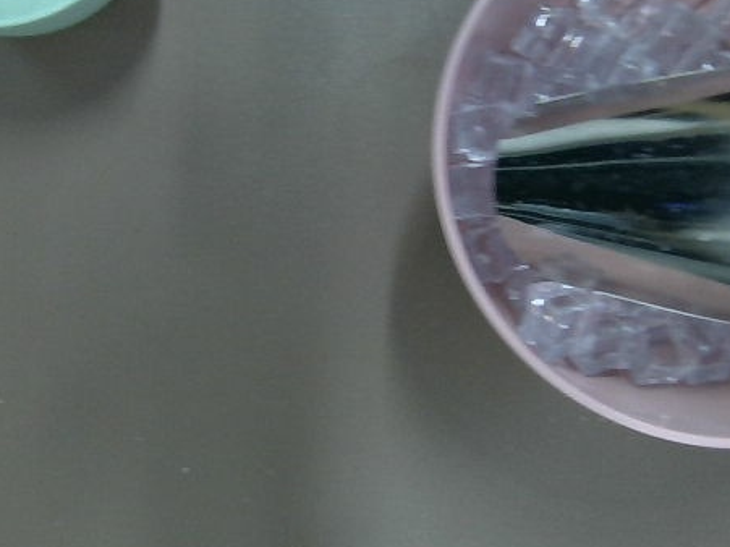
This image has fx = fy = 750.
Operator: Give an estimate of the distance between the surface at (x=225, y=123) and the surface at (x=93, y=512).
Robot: 19.4cm
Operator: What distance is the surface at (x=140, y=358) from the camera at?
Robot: 35.1cm
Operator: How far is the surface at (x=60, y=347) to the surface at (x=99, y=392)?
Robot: 2.8cm
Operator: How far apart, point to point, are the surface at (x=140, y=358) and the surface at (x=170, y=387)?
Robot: 2.0cm
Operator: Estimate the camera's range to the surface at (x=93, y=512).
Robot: 34.7cm
